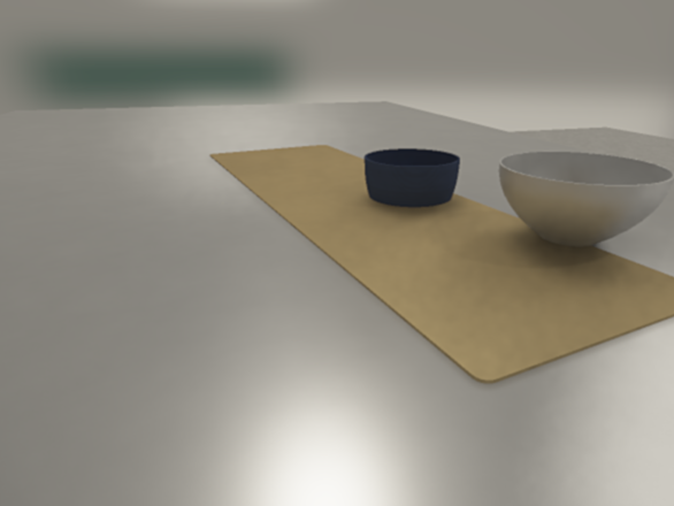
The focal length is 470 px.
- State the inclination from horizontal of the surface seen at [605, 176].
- 70°
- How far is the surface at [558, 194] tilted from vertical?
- 11°
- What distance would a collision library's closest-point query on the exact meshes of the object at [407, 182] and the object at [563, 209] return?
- 0.067 metres
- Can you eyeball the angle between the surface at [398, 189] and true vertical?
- 7°
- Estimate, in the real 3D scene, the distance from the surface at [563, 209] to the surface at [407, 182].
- 0.170 metres
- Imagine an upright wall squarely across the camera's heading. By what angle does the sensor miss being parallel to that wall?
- 22°
